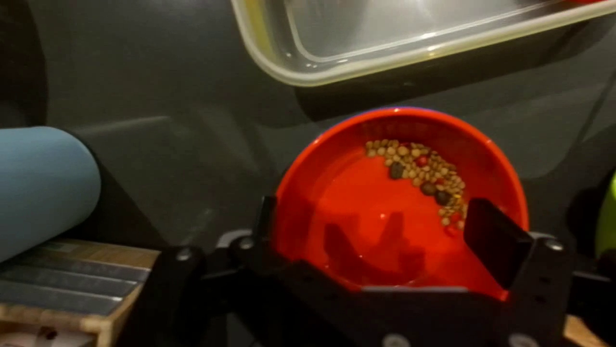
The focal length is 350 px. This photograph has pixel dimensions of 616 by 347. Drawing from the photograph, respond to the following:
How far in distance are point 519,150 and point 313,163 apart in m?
0.138

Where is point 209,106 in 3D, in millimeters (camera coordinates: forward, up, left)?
(235, 45, 66)

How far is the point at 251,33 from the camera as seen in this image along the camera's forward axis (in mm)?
164

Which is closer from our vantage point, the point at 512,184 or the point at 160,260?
the point at 160,260

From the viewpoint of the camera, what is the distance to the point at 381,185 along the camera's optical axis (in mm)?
232

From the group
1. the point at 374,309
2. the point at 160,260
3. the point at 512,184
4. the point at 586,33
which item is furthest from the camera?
the point at 586,33

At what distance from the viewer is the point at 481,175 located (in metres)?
0.207

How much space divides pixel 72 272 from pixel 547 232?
30.1 centimetres

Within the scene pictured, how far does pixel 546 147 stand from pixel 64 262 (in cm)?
31.2

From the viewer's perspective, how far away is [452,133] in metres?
0.197

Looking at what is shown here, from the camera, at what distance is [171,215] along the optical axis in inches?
9.89

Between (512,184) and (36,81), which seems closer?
(512,184)

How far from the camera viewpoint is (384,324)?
0.242 feet

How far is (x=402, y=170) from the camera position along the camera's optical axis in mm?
227

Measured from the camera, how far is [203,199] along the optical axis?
0.814ft

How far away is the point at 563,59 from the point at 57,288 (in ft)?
1.059

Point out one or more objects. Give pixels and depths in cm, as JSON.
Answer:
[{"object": "red bowl", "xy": [341, 192], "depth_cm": 23.4}, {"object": "slatted wooden box", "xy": [72, 279], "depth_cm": 19.8}]

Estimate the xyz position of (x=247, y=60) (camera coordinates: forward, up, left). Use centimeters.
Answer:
(22.8, 7.3, 4.0)
